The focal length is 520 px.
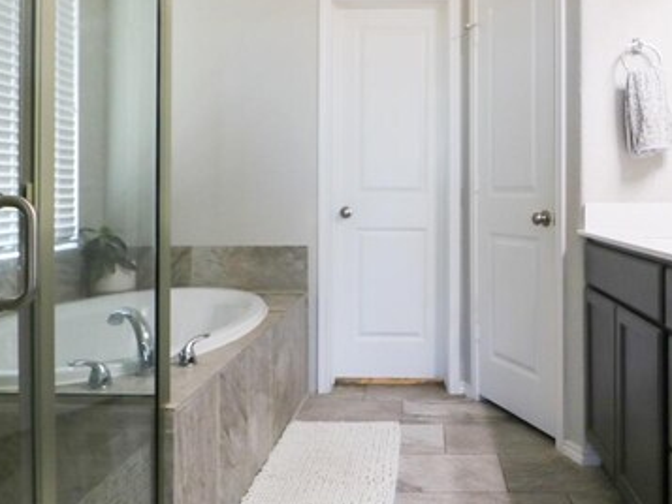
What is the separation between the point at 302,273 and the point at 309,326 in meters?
0.27

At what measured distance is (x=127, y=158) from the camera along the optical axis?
1.39m

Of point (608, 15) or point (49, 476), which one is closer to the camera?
point (49, 476)

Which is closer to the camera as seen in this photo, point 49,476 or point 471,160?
point 49,476

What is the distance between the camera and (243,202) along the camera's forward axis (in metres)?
2.82

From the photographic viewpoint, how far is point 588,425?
73.0 inches

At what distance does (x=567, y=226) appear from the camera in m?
1.90

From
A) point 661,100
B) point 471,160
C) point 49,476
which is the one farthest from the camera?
point 471,160

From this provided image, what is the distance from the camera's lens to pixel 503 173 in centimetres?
225

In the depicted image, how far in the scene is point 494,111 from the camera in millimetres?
2284

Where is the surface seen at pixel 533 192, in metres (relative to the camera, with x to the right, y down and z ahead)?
(0.85, -0.25, 2.07)

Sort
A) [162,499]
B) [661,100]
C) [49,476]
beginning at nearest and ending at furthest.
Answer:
1. [49,476]
2. [162,499]
3. [661,100]

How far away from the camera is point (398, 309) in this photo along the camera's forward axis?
2.80m

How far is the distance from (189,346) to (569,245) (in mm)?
1385

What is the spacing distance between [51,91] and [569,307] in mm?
1762

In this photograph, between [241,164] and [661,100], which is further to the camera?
[241,164]

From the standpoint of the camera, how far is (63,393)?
1.16m

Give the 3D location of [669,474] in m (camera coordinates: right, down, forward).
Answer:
(0.83, 0.55, 1.23)

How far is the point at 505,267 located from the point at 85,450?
1.70 m

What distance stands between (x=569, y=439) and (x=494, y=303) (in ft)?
2.18

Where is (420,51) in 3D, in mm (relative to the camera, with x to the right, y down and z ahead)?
(463, -1076, 2632)

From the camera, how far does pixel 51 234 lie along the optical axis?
1040 millimetres

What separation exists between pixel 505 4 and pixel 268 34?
48.8 inches
